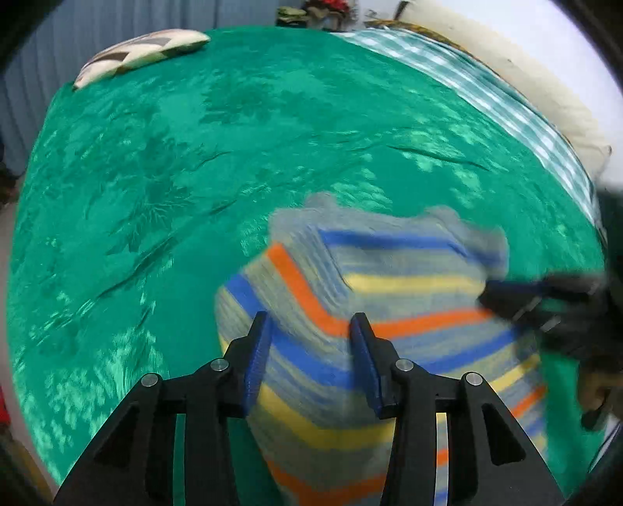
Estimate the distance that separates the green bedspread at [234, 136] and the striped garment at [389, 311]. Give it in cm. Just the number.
19.2
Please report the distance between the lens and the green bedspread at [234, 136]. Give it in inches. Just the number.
7.6
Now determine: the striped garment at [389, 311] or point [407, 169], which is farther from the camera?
point [407, 169]
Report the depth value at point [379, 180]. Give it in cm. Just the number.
19.1
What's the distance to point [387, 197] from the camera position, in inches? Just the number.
7.1
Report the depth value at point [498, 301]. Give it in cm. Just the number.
13.3
